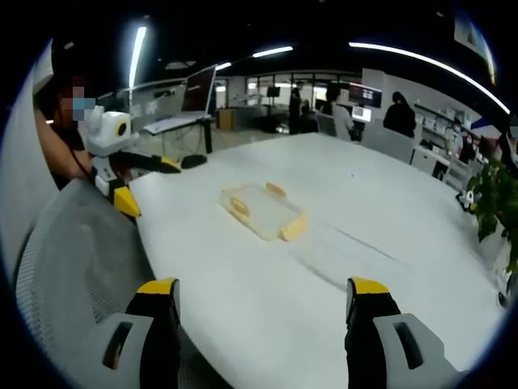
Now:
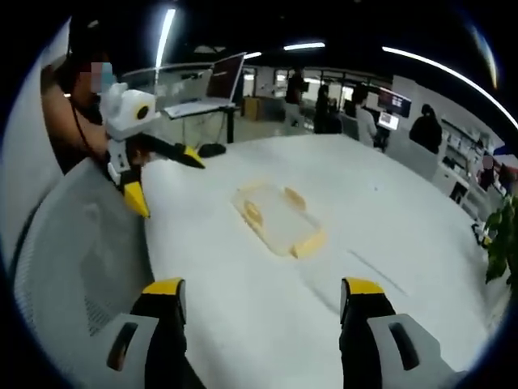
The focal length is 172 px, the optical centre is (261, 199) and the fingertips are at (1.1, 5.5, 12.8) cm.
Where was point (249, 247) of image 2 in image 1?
[240, 237]
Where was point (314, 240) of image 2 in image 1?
[299, 224]
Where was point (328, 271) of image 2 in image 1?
[319, 249]
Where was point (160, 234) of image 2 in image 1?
[152, 237]
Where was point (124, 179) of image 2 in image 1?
[112, 186]
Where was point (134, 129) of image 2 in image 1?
[116, 145]
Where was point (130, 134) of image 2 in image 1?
[112, 151]
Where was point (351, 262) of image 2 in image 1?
[340, 239]
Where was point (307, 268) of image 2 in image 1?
[296, 248]
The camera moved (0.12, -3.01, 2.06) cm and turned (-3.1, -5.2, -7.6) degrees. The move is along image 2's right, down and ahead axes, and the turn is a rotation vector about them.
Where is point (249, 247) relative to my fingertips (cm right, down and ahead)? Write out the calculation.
Match in image 1: (240, 237)
Lens distortion: small
Without the rotation = (240, 237) rotated by (3.1, 5.2, 7.6) degrees = (252, 225)
Disparity in y = 225 - 247 = -22 px
Pixels from centre = 225 - 199 = 26 px
Depth = (focal length · move down - pixels from centre · move ahead) / disparity = (172 · (-3.01) - 26 · 2.06) / (-22) = (-517.72 - 53.56) / (-22) = -571.28 / (-22) = 26.0 cm
Right of the camera ≈ -1.9 cm
Down from the camera ≈ 7.5 cm
Offset = (right, down, depth) - fingertips = (-1.9, 7.5, 26.0) - (1.1, 5.5, 12.8) = (-3.0, 2.0, 13.2) cm
Is that point where the fingertips would close? no
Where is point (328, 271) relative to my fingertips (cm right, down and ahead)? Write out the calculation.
Match in image 1: (319, 249)
Lens distortion: too large to triangulate
Depth ≈ 22.6 cm
Right of the camera ≈ 9.9 cm
Down from the camera ≈ 10.8 cm
Offset = (right, down, depth) - fingertips = (9.9, 10.8, 22.6) - (1.1, 5.5, 12.8) = (8.8, 5.3, 9.8) cm
Is that point where the fingertips would close? no
